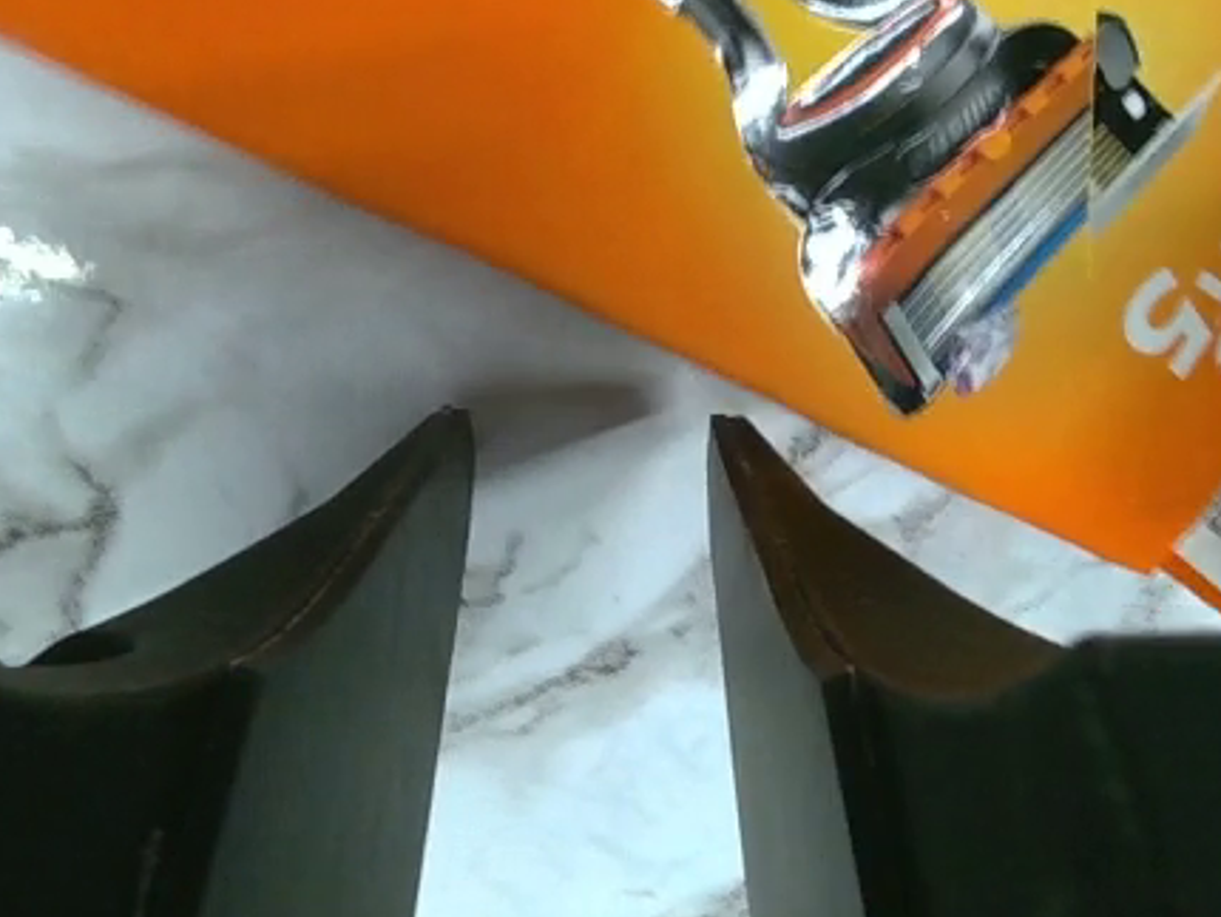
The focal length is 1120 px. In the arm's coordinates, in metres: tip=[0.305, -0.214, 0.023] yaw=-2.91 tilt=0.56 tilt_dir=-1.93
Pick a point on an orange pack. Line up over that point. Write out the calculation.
Orange pack: at (978, 21)
Where the gripper would land: (569, 412)
Gap right in the image ≈ 0.042 m
Gap up in the image ≈ 0.056 m
Image right, in the arm's axes = (cos(yaw), sin(yaw)) = (cos(-2.91), sin(-2.91)) = (-0.973, -0.230)
Image up, in the arm's axes = (-sin(yaw), cos(yaw)) = (0.230, -0.973)
Move = gap right * image right + gap up * image up = 0.042 * (-0.973, -0.230) + 0.056 * (0.230, -0.973) = (-0.028, -0.064) m
Goal = tip + move = (0.305, -0.214) + (-0.028, -0.064) = (0.277, -0.278) m
Length of the move = sqrt((-0.028)^2 + (-0.064)^2) = 0.070 m
Already lined up (within 0.02 m)? 0.070 >= 0.02, so no
